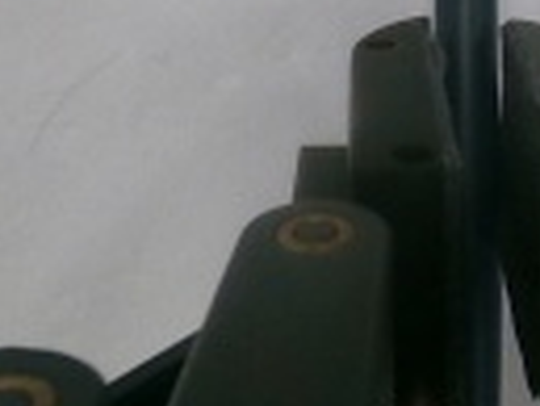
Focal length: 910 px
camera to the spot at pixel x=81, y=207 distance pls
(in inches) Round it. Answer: The spot at pixel x=81, y=207 sits about 5 inches away.
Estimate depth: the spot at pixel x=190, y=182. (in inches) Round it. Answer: Roughly 5 inches from the viewpoint.
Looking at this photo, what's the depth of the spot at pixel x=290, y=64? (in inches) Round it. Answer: 5 inches, roughly.
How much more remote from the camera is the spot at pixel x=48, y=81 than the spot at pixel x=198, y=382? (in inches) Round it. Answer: Roughly 2 inches farther from the camera.
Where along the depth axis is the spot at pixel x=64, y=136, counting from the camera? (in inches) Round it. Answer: About 5 inches from the camera.
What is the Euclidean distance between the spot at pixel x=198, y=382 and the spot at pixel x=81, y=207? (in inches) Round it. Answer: About 2 inches.
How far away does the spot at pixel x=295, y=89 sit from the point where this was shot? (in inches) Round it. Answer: Approximately 5 inches.
